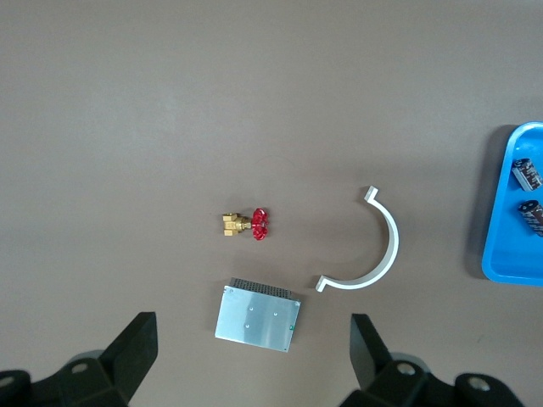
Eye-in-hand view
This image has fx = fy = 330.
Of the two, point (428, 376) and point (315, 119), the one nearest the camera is point (428, 376).
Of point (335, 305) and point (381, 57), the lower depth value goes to point (381, 57).
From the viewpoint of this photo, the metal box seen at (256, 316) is fifty-six centimetres away.
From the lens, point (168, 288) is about fifty-nine centimetres away.
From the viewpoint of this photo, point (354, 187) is fifty-five centimetres away.
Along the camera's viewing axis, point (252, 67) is fifty-two centimetres out.
